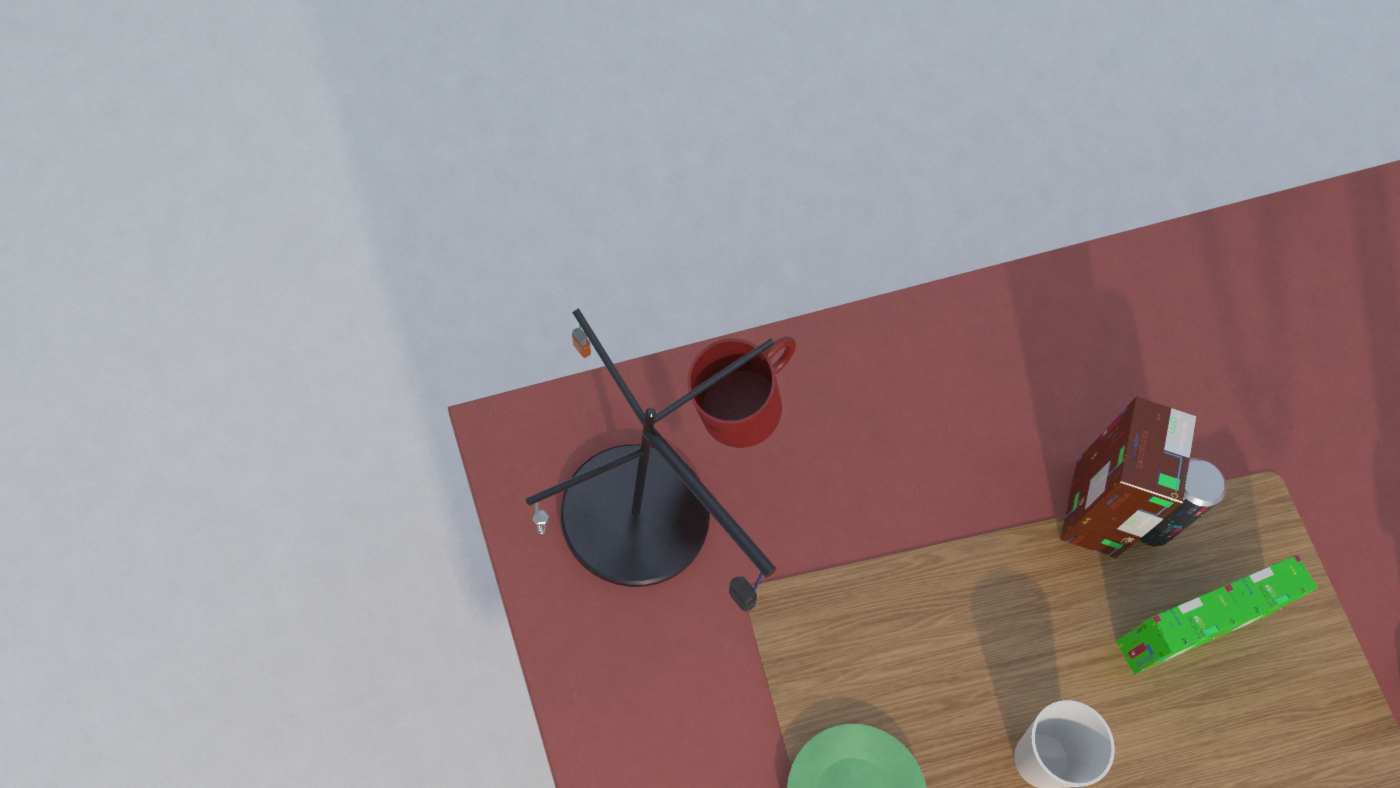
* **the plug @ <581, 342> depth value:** 119 cm
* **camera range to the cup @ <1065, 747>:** 132 cm
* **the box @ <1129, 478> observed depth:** 128 cm
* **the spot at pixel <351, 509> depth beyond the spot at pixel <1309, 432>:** 78 cm
